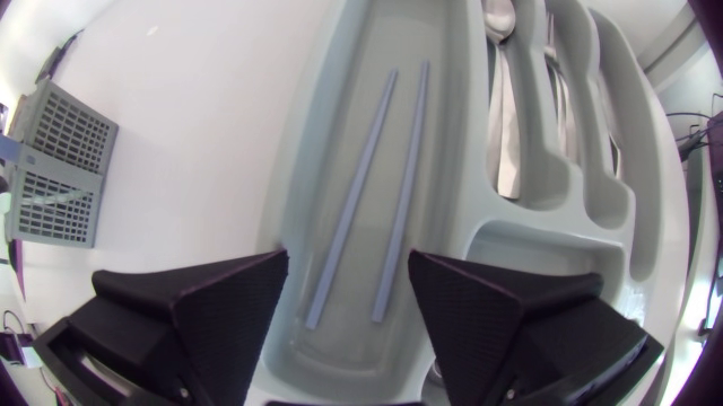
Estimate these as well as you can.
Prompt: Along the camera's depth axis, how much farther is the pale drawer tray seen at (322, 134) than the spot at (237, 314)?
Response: Taking the spot at (237, 314) as the reference, the pale drawer tray seen at (322, 134) is farther away by 0.076m.

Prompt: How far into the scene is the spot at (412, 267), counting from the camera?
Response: The picture puts the spot at (412, 267) at a depth of 0.106m.

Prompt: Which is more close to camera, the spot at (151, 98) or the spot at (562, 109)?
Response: Depth-wise, of the spot at (151, 98) and the spot at (562, 109), the nearer is the spot at (562, 109).

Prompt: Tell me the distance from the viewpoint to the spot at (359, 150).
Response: From the lens, the spot at (359, 150) is about 0.157m away.

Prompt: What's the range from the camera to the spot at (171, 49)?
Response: The z-distance from the camera to the spot at (171, 49) is 0.207m.

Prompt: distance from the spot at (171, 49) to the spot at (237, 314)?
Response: A string stretched from the spot at (171, 49) to the spot at (237, 314) would measure 0.298m.

